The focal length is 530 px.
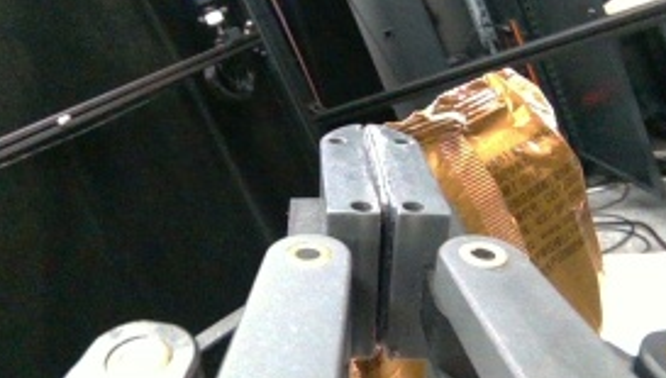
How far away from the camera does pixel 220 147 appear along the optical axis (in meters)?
1.469

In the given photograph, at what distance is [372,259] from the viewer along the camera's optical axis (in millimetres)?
85

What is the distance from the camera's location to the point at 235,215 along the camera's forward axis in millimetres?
1480

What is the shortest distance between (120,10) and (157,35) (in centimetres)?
10.8

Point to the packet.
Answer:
[511,176]

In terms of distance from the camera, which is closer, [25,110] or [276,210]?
[25,110]

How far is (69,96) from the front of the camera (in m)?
1.220

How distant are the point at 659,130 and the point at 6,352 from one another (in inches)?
81.91

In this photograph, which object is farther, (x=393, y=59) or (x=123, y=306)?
(x=393, y=59)

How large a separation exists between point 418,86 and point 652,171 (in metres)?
0.776

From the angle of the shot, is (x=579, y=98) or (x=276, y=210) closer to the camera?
(x=276, y=210)

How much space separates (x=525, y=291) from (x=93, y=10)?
4.696ft

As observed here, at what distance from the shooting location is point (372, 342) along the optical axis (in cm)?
9.0

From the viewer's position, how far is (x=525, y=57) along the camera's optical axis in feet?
3.629

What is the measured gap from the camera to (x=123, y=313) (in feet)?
4.104

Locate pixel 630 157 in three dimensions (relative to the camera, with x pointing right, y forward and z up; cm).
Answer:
(91.5, 164.7, 10.0)

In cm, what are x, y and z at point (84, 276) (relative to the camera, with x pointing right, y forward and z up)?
(-56.5, 120.1, -19.8)

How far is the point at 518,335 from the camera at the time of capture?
0.059 meters
